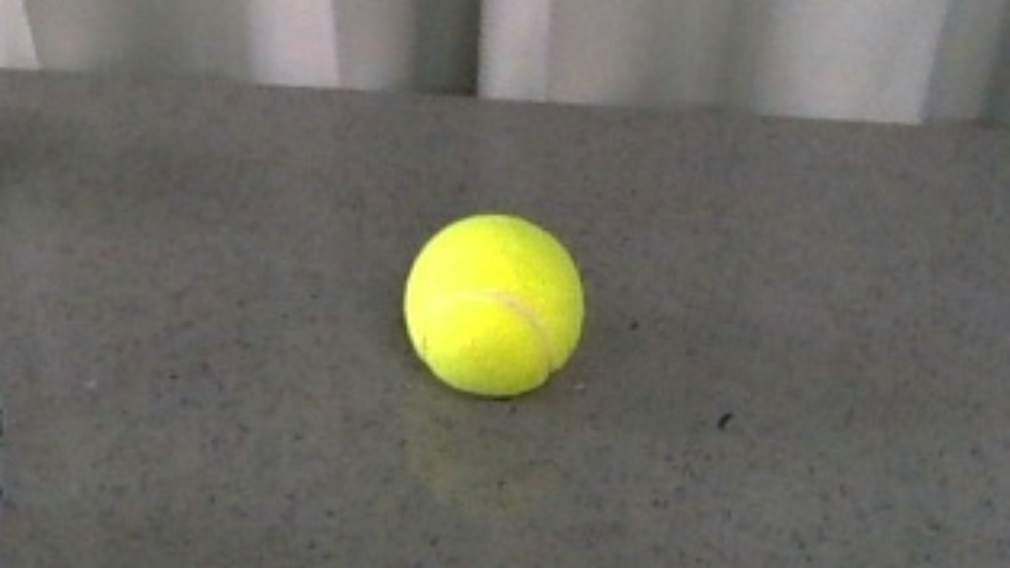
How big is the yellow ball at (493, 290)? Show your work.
Physical size ~ 6.6 cm
Edge pixels: (493, 216), (493, 396)
Apparent size = 396 - 216 = 180 px
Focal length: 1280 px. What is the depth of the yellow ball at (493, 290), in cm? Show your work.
Distance from the camera = focal length * physical size / apparent size = 1280 * 6.6 / 180 = 46.9 cm
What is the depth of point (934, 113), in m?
0.687
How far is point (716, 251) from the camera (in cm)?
57.1
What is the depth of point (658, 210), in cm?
60.2
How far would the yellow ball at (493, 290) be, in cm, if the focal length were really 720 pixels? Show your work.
Distance from the camera = focal length * physical size / apparent size = 720 * 6.6 / 180 = 26.4 cm
